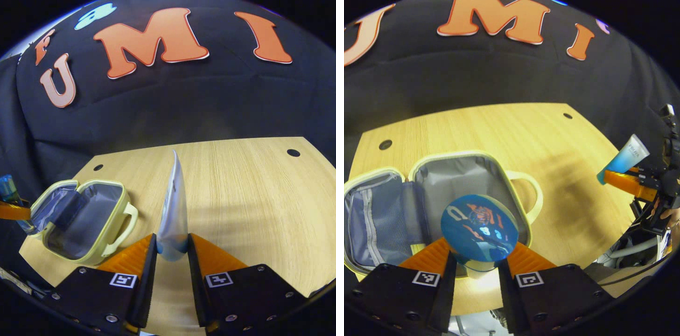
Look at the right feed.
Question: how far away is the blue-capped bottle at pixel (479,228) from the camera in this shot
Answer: ~80 millimeters

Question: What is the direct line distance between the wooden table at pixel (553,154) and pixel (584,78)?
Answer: ~615 millimeters

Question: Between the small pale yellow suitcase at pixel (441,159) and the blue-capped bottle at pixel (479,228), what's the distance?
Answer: ~324 millimeters

